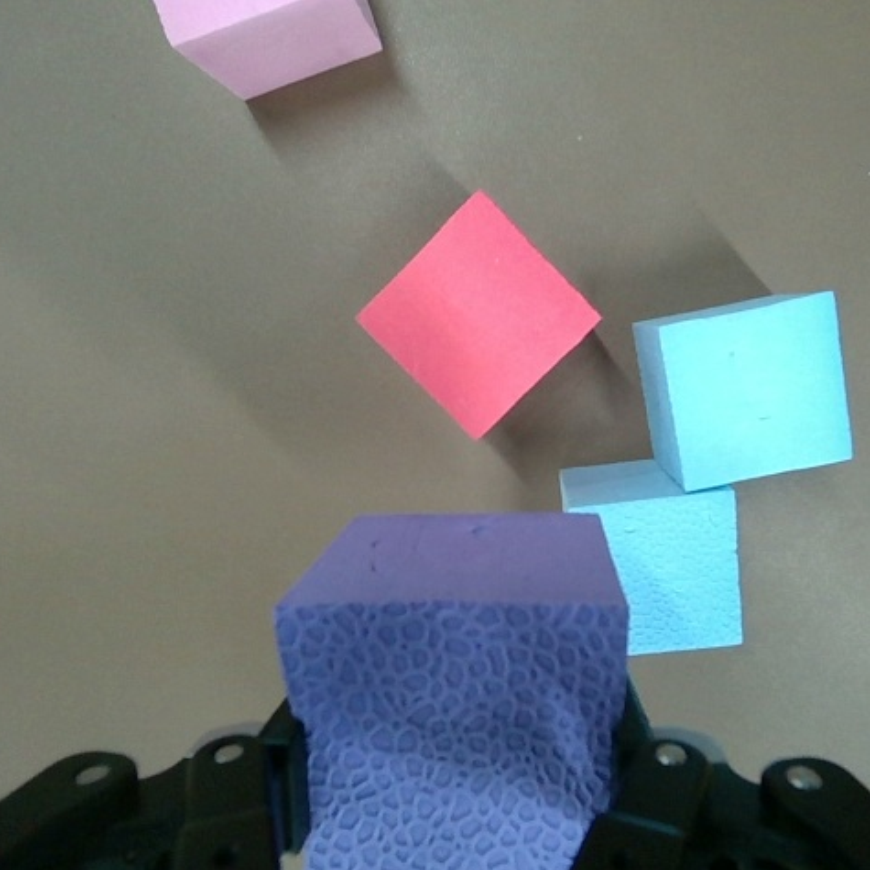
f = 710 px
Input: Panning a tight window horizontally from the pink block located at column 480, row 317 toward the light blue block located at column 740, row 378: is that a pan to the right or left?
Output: Right
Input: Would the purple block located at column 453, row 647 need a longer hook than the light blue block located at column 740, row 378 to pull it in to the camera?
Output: No
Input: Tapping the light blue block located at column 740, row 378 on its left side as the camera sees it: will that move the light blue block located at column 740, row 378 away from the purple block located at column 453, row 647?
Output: Yes
